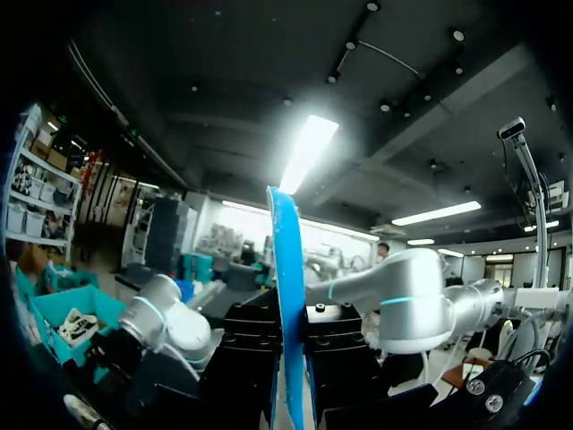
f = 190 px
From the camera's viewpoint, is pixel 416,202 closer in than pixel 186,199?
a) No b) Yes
b

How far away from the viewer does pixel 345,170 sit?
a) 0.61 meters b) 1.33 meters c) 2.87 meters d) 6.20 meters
c

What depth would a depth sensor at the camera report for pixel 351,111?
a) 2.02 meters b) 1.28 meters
a

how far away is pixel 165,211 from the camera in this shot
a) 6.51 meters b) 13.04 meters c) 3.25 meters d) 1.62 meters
d

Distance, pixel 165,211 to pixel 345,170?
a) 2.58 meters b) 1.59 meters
a

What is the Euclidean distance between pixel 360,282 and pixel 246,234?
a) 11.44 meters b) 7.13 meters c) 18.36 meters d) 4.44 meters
d

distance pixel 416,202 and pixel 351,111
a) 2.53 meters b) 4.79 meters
a

